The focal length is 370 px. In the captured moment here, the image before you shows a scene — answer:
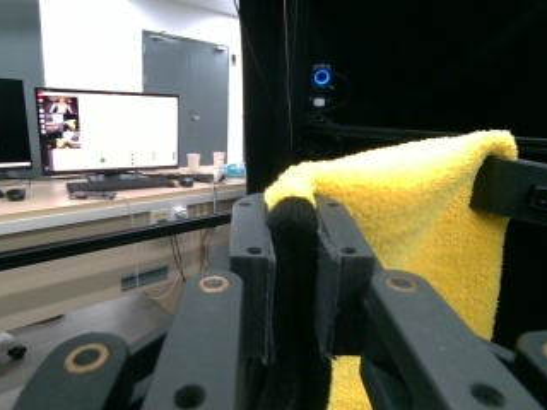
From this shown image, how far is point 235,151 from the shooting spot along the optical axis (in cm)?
563.4

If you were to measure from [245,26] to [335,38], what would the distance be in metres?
0.344

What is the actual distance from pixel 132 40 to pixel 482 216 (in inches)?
187.63

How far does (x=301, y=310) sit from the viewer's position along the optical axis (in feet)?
0.283

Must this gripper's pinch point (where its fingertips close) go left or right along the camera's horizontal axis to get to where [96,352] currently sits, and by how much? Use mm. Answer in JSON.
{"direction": "left", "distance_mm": 29}

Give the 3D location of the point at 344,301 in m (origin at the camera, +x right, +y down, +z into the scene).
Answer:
(0.014, 0.020, 0.077)

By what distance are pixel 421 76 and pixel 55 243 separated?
118.9 cm

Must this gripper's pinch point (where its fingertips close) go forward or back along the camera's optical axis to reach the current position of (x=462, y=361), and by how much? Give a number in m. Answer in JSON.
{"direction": "back", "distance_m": 0.065}

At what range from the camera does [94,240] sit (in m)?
1.017

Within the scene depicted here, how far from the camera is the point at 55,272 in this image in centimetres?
127.6

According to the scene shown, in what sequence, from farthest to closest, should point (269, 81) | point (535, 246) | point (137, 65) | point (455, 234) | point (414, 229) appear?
point (137, 65) > point (269, 81) > point (535, 246) > point (455, 234) > point (414, 229)

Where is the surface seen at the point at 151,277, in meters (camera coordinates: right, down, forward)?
(-0.524, 0.311, 1.553)

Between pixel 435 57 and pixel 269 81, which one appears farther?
pixel 269 81

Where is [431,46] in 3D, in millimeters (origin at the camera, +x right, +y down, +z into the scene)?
(477, -480, 1155)

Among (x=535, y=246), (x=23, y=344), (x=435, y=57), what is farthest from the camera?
(x=23, y=344)

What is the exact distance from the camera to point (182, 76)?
4.762 m

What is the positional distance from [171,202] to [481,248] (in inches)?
56.48

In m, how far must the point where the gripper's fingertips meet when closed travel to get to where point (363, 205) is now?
0.030

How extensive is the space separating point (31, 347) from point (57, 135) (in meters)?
0.960

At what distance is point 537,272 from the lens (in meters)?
1.057

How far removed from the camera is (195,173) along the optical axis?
1.921 m

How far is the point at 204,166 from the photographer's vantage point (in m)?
2.157

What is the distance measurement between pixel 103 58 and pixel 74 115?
117.22 inches

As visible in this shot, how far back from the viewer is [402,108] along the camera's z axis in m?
1.257

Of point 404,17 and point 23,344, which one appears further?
point 23,344

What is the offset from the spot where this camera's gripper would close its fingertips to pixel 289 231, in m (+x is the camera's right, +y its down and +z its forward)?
(0.002, -0.002, -0.029)

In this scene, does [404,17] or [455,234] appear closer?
[455,234]
